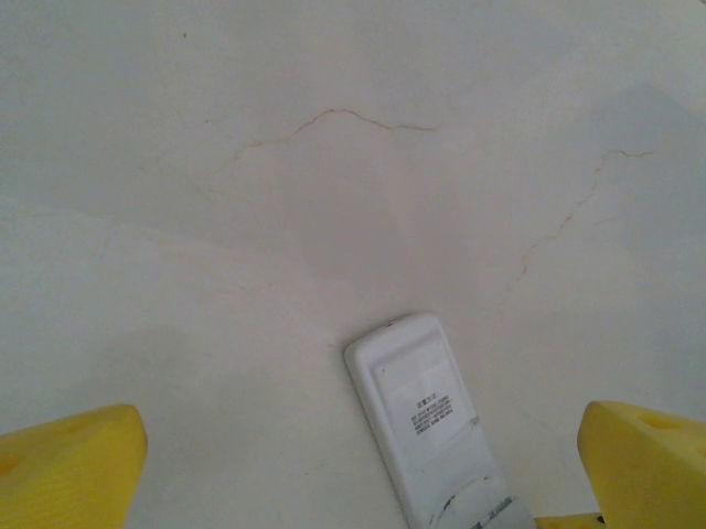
1. How far would I have to move to get from the remote control at pixel (x=425, y=423) to pixel (x=583, y=84) in a straight line? I need it in centimeters.
Approx. 29.6 cm
2. Need depth of the remote control at pixel (x=425, y=423) from the camera. I need it in centimeters.
Approx. 21.3 cm
3. Distance of pixel (x=292, y=28) from the lens? I need it in centimeters.
Approx. 23.9 cm
4. Pixel (x=267, y=116) or pixel (x=375, y=25), which one's closer?
Pixel (x=267, y=116)
